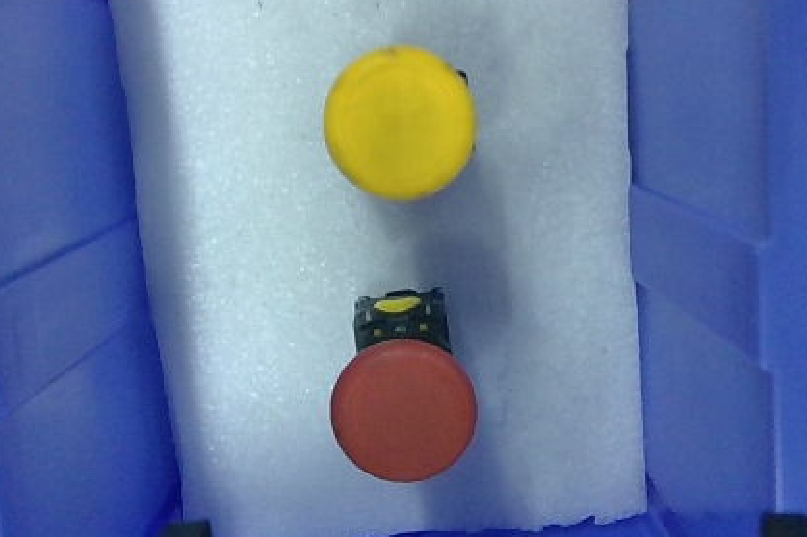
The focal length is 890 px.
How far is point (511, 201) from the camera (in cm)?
30.5
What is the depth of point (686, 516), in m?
0.277
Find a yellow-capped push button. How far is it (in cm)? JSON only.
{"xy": [401, 114], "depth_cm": 22.3}
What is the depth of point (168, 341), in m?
0.311
